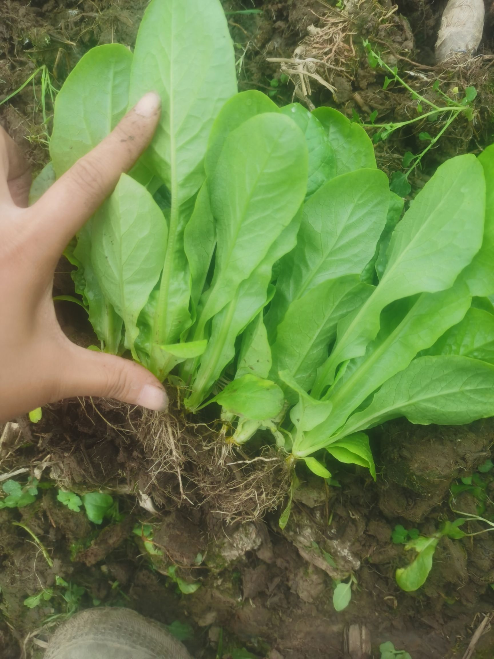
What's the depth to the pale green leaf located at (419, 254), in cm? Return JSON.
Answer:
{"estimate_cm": 26.3}
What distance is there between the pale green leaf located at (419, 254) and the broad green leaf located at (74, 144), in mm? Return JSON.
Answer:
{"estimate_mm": 173}
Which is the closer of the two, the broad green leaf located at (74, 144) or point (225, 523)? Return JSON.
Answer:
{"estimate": "broad green leaf located at (74, 144)"}
